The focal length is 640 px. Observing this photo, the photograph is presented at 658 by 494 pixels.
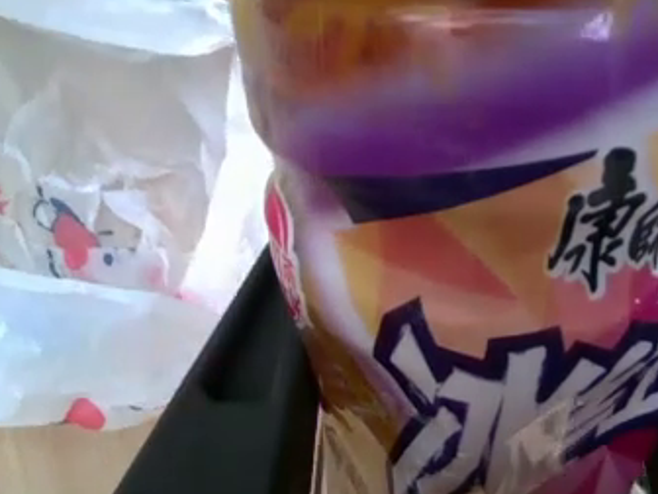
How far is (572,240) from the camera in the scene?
61 mm

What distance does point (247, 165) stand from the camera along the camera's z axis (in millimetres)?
412

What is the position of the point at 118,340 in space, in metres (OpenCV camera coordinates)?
(-0.083, 0.037, 0.273)

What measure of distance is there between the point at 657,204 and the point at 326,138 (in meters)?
0.034

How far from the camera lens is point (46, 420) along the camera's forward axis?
0.901ft

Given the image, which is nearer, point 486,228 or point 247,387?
point 486,228

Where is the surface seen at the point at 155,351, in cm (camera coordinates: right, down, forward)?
(-7.4, 4.6, 29.4)

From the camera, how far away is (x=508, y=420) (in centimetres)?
7.3

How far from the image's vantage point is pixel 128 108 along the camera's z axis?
0.457m

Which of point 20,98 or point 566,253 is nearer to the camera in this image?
point 566,253

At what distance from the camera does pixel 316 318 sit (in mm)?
79

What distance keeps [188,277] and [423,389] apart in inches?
13.99

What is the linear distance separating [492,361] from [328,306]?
0.79 inches

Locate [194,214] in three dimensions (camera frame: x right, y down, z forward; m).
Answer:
(-0.090, -0.022, 0.457)

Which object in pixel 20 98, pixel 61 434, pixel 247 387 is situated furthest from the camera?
pixel 20 98

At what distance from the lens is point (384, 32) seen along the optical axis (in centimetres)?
5.6

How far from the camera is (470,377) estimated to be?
7.1 cm

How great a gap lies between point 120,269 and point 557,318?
0.362 m

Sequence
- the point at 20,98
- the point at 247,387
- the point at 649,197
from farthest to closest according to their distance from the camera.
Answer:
the point at 20,98 → the point at 247,387 → the point at 649,197

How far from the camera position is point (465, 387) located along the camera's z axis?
7.2cm

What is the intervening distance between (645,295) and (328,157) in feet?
0.121

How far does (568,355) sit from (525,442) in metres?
0.014

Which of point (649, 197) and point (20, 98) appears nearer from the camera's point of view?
point (649, 197)
